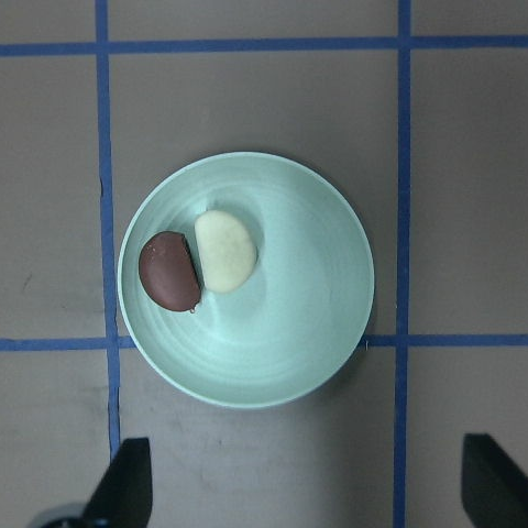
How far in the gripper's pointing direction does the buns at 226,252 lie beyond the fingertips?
9.0 inches
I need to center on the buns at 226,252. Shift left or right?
left
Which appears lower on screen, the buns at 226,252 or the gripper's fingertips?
the gripper's fingertips
